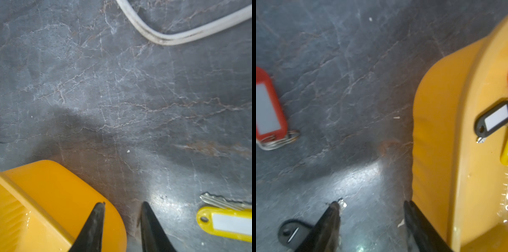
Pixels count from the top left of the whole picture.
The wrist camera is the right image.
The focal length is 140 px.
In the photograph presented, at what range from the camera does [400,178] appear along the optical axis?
137 millimetres

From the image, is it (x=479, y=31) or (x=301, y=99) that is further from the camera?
(x=479, y=31)

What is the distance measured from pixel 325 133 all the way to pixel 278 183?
0.051 m

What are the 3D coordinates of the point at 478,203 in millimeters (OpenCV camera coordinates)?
(113, 86, 175)

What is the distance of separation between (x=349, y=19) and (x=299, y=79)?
5.2 centimetres

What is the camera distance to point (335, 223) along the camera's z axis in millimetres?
80

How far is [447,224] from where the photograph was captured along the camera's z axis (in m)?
0.076

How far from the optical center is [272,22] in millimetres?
84

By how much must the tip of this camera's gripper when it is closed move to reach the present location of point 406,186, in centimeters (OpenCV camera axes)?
(3.1, 0.6, 4.7)

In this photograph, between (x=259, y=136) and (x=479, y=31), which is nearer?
(x=259, y=136)

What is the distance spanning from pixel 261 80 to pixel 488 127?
197 millimetres

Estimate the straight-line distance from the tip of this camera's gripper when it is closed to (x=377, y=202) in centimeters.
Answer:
4.4

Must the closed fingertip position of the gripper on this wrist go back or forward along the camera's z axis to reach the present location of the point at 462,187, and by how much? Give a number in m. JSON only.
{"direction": "back", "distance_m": 0.025}

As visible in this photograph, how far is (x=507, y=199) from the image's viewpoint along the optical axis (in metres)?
0.188

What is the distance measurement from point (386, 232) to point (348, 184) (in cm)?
6.8

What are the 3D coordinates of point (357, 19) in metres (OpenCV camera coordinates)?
(-0.018, -0.071, 0.099)

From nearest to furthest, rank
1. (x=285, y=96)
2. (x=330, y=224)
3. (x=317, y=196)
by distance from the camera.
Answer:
1. (x=330, y=224)
2. (x=285, y=96)
3. (x=317, y=196)

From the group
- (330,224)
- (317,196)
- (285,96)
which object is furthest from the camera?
(317,196)

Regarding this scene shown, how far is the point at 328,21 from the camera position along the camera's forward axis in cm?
9.4

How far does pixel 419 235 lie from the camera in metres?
0.070

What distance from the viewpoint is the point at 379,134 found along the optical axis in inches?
4.79

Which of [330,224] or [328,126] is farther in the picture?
[328,126]

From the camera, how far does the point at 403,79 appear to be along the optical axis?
0.119 m

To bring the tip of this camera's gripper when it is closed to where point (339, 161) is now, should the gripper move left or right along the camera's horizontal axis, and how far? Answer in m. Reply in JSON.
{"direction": "left", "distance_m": 0.029}

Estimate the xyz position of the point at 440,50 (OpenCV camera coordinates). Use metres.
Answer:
(0.049, -0.060, 0.124)

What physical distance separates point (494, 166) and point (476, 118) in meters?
0.065

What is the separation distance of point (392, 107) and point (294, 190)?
0.101 metres
